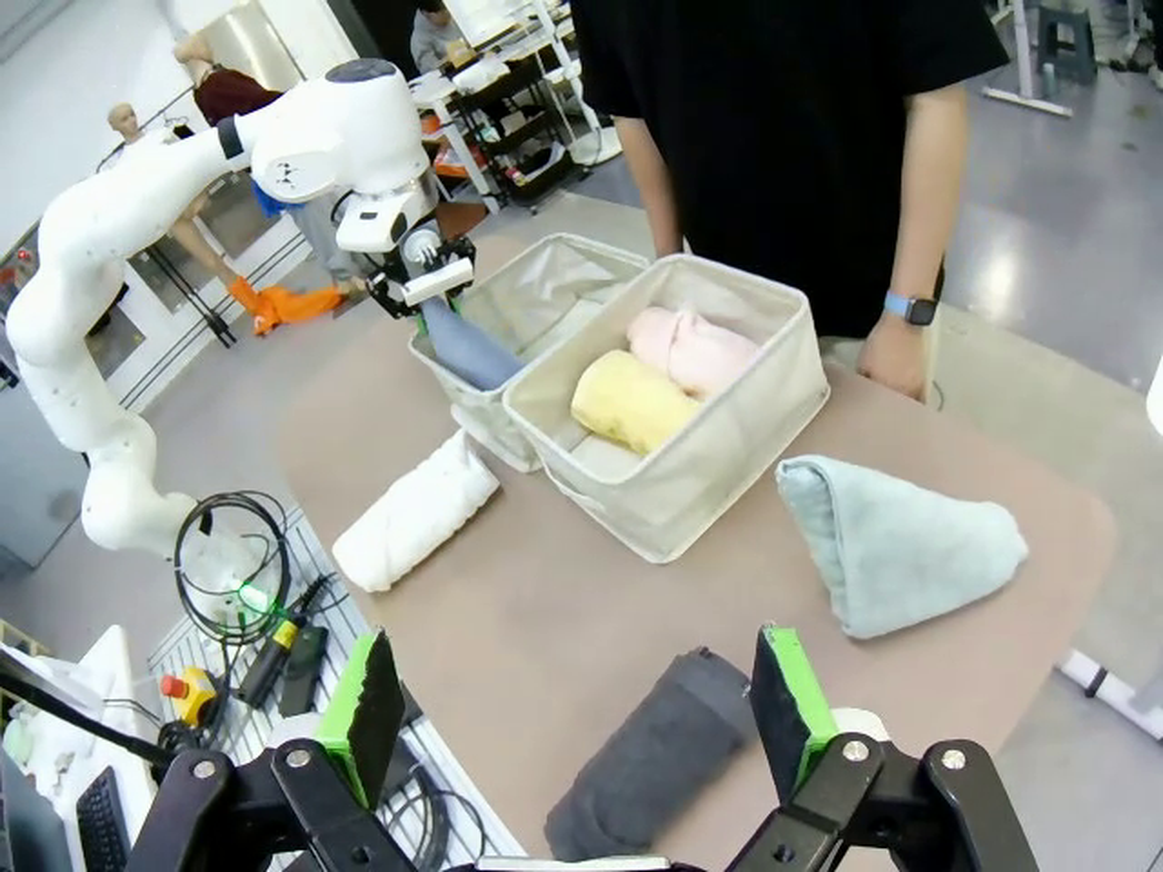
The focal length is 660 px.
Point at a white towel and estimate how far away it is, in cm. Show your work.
Position in the image: (433, 500)
Edges: (345, 575), (478, 461)
Apparent size = sqrt((478 - 345)^2 + (575 - 461)^2) = 175 px
Real size ≈ 21.0 cm
Depth = focal length * real size / apparent size = 660 * 21.0 / 175 = 79.2 cm
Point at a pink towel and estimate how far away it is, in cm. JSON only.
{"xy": [700, 355], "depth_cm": 70.3}
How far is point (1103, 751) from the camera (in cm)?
88.3
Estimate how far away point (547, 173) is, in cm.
313.2
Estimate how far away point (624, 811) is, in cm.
44.8
